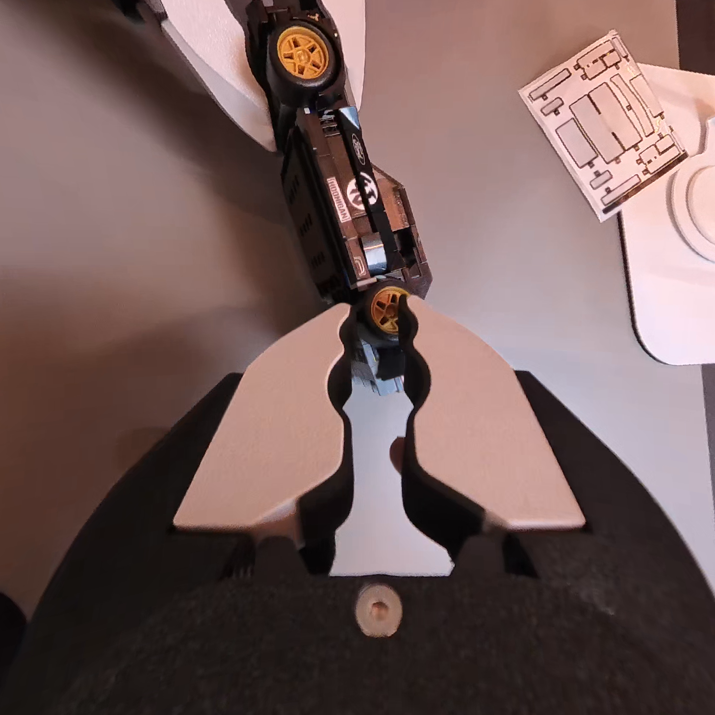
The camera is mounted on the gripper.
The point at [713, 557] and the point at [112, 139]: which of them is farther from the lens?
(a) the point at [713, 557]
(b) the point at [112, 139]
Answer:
a
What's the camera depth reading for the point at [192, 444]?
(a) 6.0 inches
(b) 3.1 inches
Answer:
b
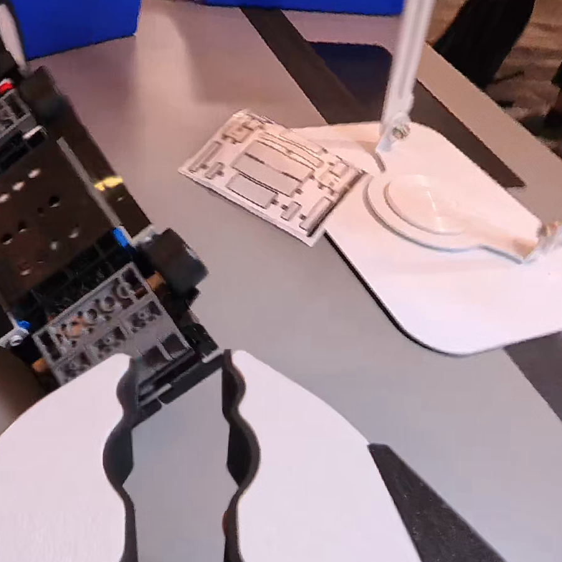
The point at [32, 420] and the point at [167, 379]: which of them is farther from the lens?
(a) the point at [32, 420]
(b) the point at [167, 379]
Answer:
b
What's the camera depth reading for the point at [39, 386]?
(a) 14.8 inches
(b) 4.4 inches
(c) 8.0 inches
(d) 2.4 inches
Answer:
c
